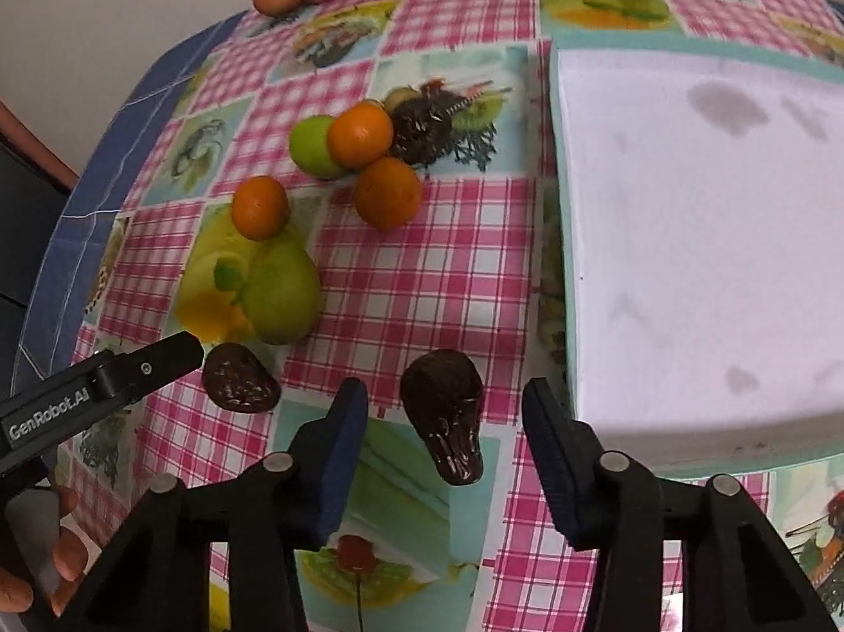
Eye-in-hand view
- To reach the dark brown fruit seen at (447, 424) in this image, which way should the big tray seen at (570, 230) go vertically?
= down
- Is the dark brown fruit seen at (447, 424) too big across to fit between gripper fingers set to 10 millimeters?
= Yes
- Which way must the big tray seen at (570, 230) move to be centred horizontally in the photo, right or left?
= left
